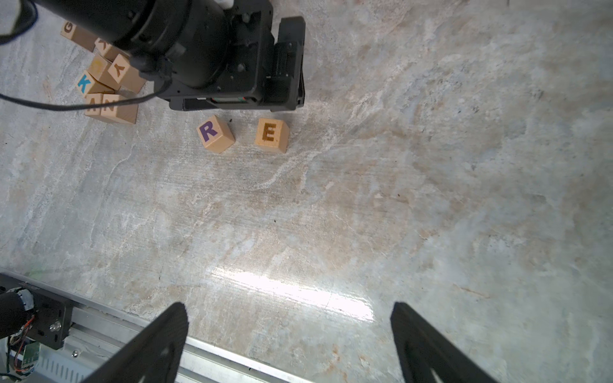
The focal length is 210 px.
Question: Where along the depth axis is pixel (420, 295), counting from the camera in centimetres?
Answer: Roughly 22.1 cm.

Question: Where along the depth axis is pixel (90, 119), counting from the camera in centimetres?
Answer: Roughly 35.2 cm.

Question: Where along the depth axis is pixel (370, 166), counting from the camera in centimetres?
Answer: Roughly 24.1 cm.

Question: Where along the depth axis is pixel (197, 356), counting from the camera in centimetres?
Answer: Roughly 28.0 cm.

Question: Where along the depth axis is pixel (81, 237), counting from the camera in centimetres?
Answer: Roughly 34.3 cm.

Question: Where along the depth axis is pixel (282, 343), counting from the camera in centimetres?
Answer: Roughly 25.4 cm.

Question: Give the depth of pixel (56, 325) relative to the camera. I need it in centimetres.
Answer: Roughly 32.9 cm.

